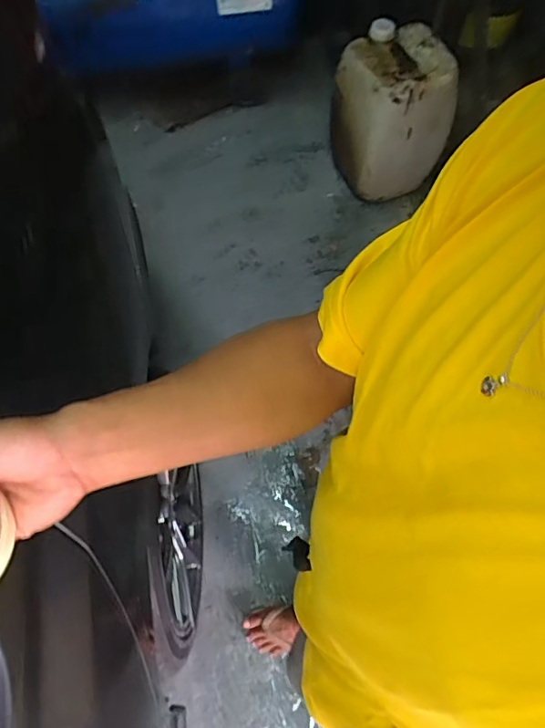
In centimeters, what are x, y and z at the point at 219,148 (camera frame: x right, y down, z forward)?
(-20.3, -82.0, 199.0)

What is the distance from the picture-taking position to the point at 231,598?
127.8 cm

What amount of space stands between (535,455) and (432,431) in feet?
0.206

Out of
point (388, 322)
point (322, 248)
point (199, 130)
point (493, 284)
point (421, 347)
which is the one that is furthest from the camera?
point (199, 130)

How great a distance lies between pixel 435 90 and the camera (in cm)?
148.1

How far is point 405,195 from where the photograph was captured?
183.1 cm

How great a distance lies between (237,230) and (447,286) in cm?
157.6

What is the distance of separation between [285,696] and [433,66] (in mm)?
1700

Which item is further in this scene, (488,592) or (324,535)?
(324,535)

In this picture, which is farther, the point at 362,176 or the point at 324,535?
the point at 362,176

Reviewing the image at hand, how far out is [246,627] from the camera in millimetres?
1214

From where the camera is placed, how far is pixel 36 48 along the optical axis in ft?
4.073

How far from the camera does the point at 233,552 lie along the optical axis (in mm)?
1321

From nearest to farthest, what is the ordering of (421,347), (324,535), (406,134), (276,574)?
(421,347) < (324,535) < (276,574) < (406,134)

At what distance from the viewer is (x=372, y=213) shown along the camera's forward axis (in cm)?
181.1

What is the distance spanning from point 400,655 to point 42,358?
1.741 m

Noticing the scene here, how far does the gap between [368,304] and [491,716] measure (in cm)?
23.8

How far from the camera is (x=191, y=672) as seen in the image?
3.935 feet

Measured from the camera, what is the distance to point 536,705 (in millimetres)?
216

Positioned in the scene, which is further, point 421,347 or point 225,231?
point 225,231

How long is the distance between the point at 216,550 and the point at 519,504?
3.901 feet

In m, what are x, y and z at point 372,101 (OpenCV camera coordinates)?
(0.288, -0.756, 1.508)

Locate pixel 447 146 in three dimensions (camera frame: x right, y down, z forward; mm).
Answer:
(581, -723, 1739)
